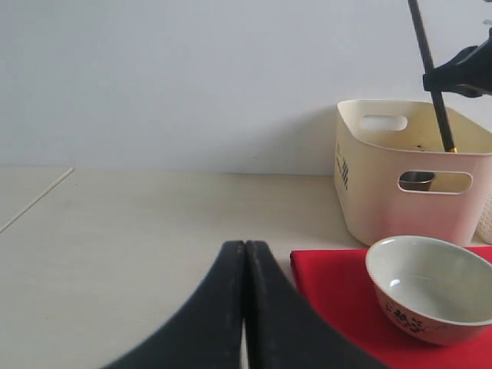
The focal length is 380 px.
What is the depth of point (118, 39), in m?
0.568
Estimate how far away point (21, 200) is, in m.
0.583
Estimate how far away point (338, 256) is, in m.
0.442
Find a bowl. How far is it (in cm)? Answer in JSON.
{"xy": [433, 284], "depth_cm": 38.2}
